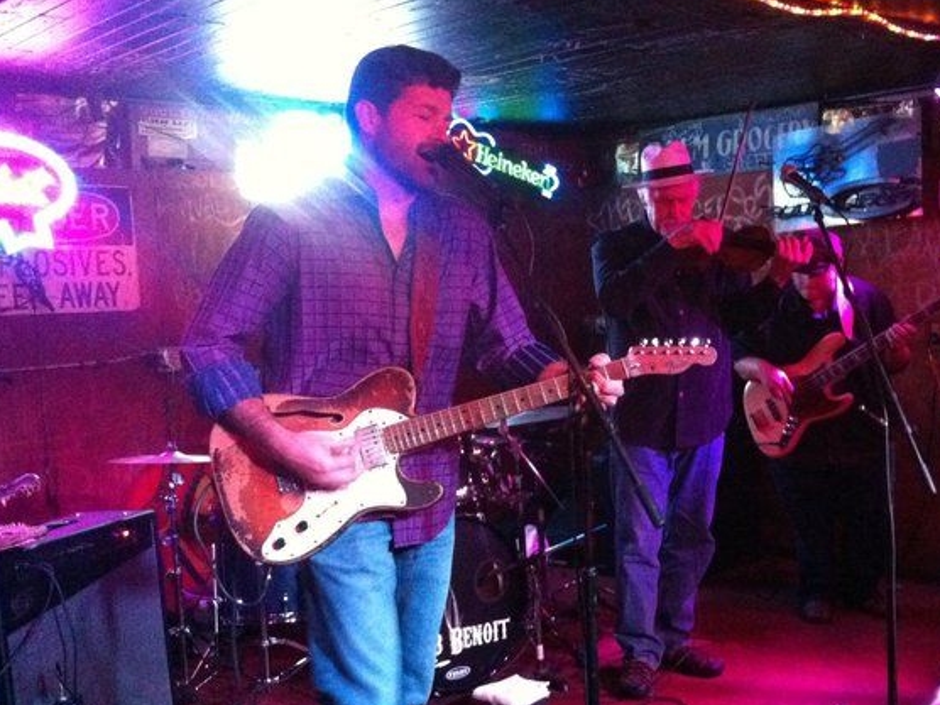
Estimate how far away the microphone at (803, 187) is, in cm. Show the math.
Opposite edges: (781, 166), (830, 205)
Real size across the line of sight ≈ 20.4 cm
Size in the image = √((830 - 781)² + (205 - 166)²) = 63 px
Focal length ≈ 1030 px
Distance from the camera = focal length × real size / size in the image = 1030 × 20.4 / 63 = 333.5 cm
